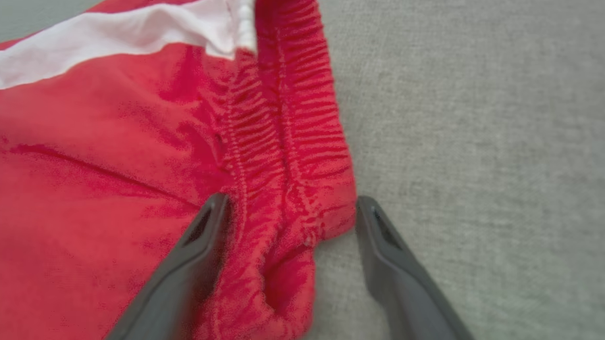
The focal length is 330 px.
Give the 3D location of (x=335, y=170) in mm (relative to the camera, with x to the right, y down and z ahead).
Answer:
(10, 0, 95)

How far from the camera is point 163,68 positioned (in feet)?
0.408

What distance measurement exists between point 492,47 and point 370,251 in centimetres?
10.5

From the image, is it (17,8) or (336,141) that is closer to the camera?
(336,141)

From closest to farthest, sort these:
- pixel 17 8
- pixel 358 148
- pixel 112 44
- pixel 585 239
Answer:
pixel 585 239 < pixel 358 148 < pixel 112 44 < pixel 17 8

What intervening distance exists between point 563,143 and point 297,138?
8.2cm

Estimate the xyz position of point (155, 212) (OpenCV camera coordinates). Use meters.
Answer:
(-0.048, 0.014, 0.104)

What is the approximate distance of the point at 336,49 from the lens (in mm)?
149

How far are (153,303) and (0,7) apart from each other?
50.1 centimetres

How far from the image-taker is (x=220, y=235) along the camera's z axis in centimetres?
8.9

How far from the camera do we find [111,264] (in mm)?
94

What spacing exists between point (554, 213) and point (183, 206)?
0.109 meters

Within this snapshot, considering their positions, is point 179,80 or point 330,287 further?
point 179,80

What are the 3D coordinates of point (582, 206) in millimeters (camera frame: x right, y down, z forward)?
(76, 10, 86)

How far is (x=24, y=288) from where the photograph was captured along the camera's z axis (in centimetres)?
9.3

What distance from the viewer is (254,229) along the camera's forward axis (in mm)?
91

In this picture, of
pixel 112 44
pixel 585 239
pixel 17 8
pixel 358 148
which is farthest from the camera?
pixel 17 8

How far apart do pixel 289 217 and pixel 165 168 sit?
0.156 ft

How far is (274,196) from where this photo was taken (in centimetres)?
9.4

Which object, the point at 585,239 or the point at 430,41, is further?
the point at 430,41

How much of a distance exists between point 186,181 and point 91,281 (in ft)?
0.133

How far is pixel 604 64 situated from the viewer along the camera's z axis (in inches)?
4.62

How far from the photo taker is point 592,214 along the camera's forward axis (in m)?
0.084
